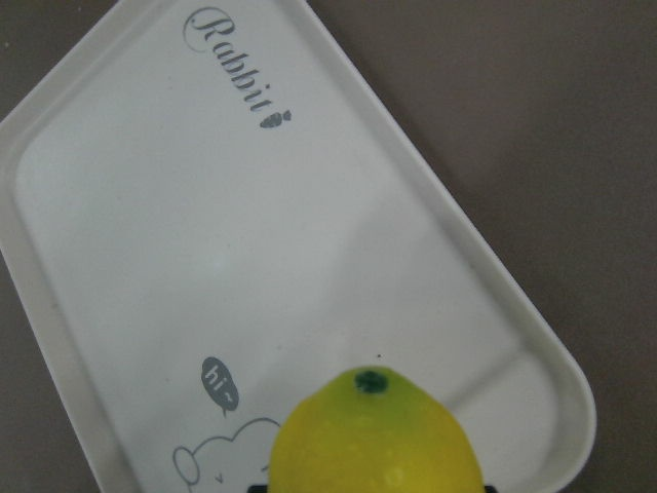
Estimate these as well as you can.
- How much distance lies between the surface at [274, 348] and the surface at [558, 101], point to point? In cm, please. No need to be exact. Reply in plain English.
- The direct distance between the surface at [274, 348] and the surface at [558, 101] works out to 16 centimeters.
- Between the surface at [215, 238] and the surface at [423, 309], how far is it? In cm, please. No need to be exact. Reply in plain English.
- As the crow flies, the surface at [423, 309] to the surface at [215, 238] is 11 centimeters.
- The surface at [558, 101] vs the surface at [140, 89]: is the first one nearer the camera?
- Yes.
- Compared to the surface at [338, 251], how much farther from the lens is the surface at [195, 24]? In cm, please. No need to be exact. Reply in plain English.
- The range offset of the surface at [195, 24] beyond the surface at [338, 251] is 4 centimeters.
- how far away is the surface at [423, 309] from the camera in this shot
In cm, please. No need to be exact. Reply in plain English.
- In camera coordinates, the surface at [423, 309] has a depth of 20 centimeters.
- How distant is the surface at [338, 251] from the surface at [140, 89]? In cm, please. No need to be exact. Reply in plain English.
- From the surface at [140, 89] to the surface at [338, 251] it is 15 centimeters.
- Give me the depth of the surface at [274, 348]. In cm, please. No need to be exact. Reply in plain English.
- The depth of the surface at [274, 348] is 22 centimeters.
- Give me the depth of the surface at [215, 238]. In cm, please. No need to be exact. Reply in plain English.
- The range from the camera to the surface at [215, 238] is 24 centimeters.
